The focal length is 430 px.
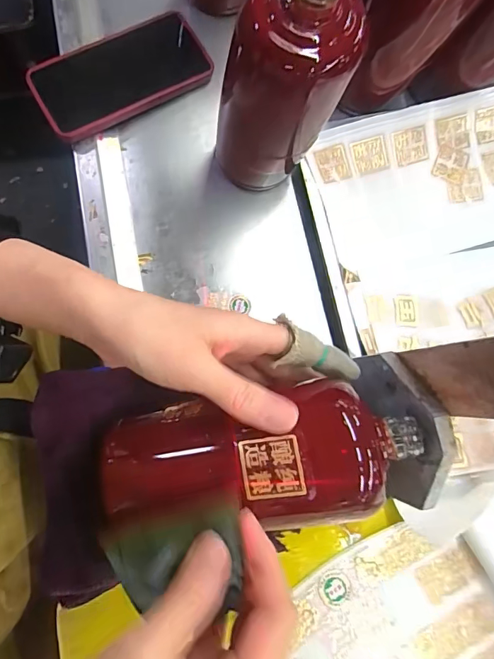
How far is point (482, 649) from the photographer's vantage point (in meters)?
0.375

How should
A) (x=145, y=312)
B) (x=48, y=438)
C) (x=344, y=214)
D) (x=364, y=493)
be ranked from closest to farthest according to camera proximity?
(x=145, y=312) → (x=364, y=493) → (x=48, y=438) → (x=344, y=214)

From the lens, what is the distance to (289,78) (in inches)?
10.57

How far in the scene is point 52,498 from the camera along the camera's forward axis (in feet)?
1.028

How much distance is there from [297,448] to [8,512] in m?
0.275

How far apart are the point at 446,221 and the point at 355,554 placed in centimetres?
30.2

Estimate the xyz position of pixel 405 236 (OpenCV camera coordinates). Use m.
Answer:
(0.144, -0.089, 0.422)

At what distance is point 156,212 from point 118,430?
201 millimetres

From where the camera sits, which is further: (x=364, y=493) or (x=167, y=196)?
(x=167, y=196)

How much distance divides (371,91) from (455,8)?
9.2 centimetres

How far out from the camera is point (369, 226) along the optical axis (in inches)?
16.32

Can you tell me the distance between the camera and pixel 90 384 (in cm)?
32.0

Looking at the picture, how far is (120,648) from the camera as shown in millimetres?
197

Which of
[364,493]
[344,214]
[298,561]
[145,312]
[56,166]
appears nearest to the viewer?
[145,312]

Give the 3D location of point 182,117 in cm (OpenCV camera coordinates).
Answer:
(-6.4, -20.8, 40.2)

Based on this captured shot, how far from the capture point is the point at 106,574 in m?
0.298

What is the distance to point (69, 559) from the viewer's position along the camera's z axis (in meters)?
0.301

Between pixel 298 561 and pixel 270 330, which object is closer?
pixel 270 330

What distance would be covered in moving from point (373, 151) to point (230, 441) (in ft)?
1.000

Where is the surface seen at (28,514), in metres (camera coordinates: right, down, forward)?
(-0.193, 0.161, 0.372)

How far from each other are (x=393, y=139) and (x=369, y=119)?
1.17 inches

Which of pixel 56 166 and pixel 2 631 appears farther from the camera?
pixel 56 166

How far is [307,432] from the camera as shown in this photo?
0.267 metres
